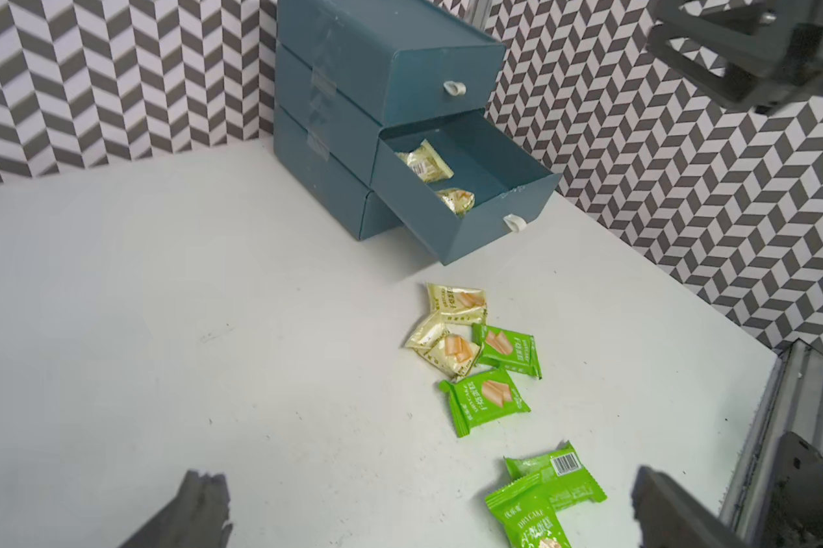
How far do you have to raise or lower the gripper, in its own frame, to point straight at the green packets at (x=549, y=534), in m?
Down by 0.261 m
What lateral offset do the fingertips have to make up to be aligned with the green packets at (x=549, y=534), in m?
Right by 0.113 m
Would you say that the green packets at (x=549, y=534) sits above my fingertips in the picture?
No
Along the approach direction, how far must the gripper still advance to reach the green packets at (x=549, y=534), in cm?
~14.0 cm
